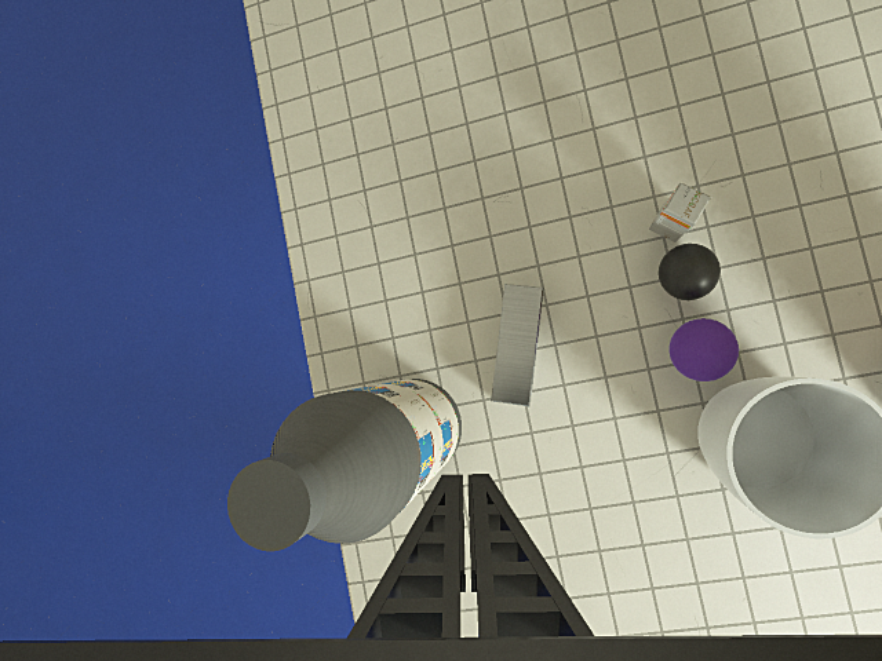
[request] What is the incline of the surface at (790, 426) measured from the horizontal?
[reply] 0 deg
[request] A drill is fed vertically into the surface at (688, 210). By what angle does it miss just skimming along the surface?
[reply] 88 deg
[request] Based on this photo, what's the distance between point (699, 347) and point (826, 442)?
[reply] 9.4 cm
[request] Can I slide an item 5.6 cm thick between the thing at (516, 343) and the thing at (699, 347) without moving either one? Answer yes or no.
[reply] yes
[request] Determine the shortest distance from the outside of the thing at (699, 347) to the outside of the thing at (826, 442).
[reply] 0.7 cm
